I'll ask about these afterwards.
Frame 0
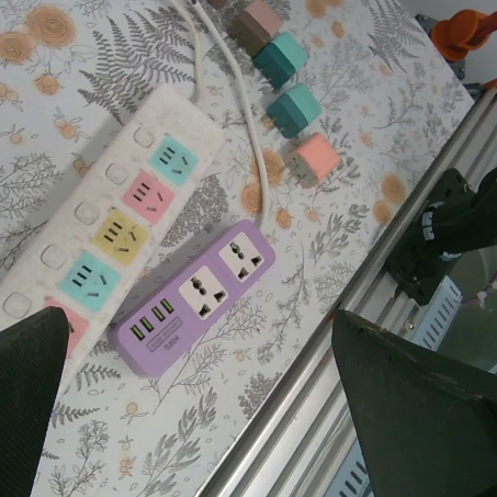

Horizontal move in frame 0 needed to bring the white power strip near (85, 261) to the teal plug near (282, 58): right.
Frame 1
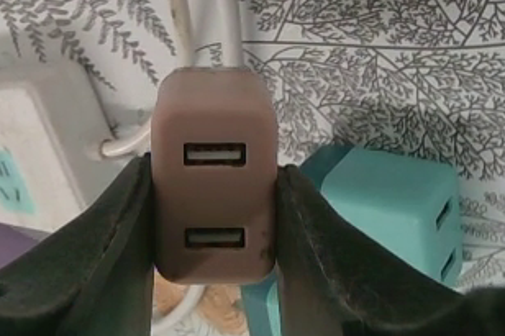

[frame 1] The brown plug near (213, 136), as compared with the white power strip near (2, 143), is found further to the right in the image.
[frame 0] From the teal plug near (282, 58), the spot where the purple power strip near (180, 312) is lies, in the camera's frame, 103 millimeters left, 252 millimeters down and 106 millimeters back.
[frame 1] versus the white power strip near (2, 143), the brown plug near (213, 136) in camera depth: closer
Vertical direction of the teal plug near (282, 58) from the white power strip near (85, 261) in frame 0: up
